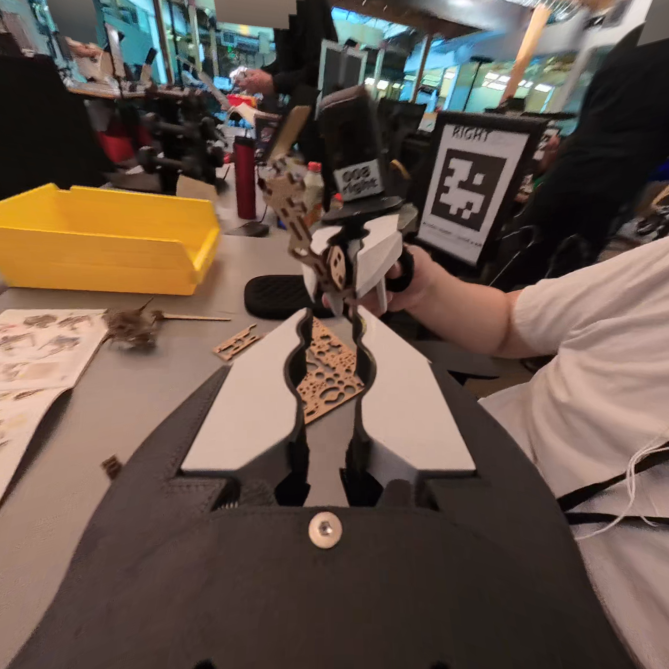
the dark sub-assembly at (133, 329) depth (from camera):
357 mm.
the yellow bin at (108, 239) depth from viewpoint:
396 mm.
the instruction sheet at (36, 354) camera depth:
341 mm.
depth order the cut-out wooden sheet at (329, 365) vs the point at (582, 17) - farther:
The point at (582, 17).
the point at (585, 238) vs the point at (508, 336) farther:
The point at (585, 238).
